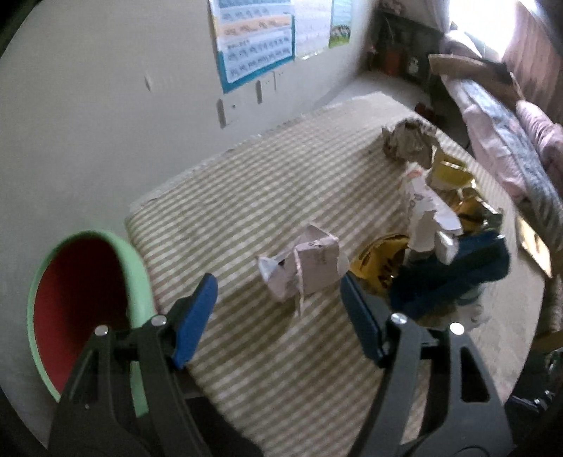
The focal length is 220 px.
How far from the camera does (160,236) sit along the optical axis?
0.209 m

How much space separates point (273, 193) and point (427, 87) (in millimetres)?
2368

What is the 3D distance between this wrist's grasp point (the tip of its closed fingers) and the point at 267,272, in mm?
36

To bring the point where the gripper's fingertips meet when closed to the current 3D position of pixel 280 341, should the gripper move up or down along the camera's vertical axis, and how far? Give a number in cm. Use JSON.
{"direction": "down", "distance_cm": 6.3}

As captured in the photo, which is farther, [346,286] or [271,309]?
[271,309]

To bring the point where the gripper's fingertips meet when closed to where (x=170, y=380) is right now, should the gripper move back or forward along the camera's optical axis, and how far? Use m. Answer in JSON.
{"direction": "back", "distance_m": 0.088}

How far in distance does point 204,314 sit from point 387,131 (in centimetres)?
30.3

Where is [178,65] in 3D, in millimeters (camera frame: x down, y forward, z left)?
(-332, 334, 216)

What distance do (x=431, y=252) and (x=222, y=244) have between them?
0.190 meters

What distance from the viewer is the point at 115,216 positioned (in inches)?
14.86

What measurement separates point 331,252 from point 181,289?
13.8 cm

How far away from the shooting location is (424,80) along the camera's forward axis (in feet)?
4.910

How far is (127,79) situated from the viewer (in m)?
0.256

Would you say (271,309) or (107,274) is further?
(107,274)

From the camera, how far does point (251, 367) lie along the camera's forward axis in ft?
0.476

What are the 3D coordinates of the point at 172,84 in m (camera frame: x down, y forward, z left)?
(-0.291, 0.353, 0.228)

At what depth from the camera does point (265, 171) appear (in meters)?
0.255

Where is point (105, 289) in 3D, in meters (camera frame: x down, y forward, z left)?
(0.109, 0.249, 0.277)

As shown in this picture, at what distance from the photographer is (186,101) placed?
411mm

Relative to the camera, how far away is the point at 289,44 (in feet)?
1.961

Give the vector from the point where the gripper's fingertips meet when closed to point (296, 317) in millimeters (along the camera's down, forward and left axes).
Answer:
(45, 38, -14)

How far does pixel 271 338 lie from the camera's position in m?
0.159

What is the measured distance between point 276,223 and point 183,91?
40.1 cm

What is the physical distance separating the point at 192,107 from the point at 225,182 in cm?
32.7

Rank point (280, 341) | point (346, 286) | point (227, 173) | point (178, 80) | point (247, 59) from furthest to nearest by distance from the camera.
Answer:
1. point (247, 59)
2. point (178, 80)
3. point (227, 173)
4. point (280, 341)
5. point (346, 286)

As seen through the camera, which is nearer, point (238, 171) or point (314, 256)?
point (314, 256)

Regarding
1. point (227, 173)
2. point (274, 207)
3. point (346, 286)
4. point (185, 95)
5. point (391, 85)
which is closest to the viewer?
point (346, 286)
